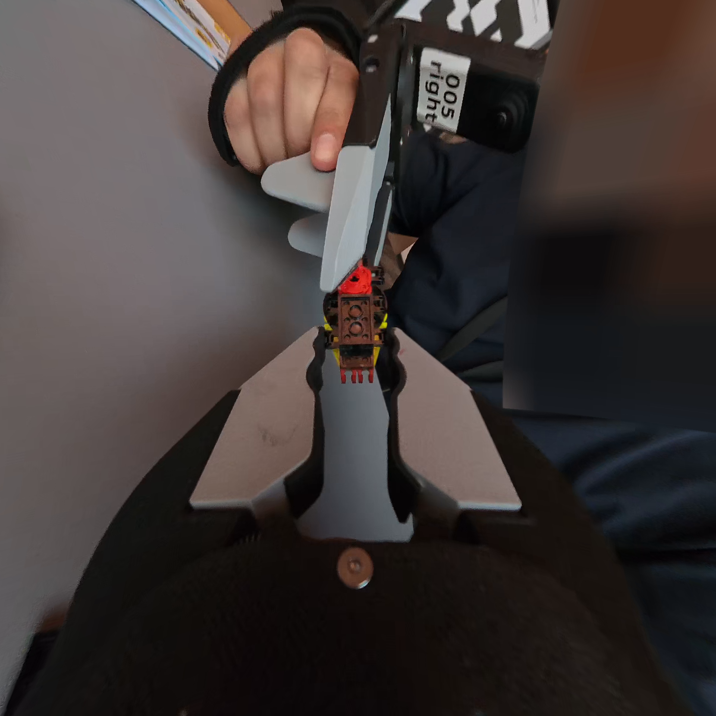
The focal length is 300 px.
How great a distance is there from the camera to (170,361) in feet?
0.444

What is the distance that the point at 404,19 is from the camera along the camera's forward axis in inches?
7.09

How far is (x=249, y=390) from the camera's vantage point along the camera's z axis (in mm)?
93

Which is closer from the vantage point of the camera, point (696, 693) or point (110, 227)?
point (110, 227)

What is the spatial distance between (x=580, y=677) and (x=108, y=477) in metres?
0.129

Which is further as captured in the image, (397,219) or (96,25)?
(397,219)

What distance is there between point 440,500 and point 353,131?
0.492 feet

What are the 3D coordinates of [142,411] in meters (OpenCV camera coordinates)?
(-0.085, 0.021, 0.118)

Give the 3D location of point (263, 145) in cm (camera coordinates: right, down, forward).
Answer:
(-5.6, -12.6, 17.7)

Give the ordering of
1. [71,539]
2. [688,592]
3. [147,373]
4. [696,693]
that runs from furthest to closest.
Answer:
[688,592] > [696,693] > [147,373] > [71,539]

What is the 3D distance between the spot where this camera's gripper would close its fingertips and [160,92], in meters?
0.237

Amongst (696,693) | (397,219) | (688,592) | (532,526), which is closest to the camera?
(532,526)

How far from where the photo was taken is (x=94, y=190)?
0.145 metres

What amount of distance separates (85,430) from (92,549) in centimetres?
3.7

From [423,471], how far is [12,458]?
116 mm

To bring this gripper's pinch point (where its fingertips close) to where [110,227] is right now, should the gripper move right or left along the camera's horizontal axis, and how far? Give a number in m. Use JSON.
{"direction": "left", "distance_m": 0.116}

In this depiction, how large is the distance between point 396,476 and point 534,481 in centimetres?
3.1

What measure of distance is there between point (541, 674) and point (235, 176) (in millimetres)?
303

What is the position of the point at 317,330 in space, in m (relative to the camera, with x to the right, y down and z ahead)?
(-0.017, -0.011, 0.125)

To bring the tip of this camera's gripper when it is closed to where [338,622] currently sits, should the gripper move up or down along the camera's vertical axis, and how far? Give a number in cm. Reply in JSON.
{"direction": "down", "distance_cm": 5.4}

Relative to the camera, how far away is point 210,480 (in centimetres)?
6.8

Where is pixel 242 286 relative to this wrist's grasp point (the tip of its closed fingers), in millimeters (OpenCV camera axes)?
(-74, -31, 40)

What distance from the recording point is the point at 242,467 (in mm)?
70

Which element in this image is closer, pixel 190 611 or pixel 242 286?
pixel 190 611

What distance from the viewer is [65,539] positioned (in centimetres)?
8.8

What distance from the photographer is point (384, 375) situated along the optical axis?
1.063 ft

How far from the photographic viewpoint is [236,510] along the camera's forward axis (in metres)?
0.062
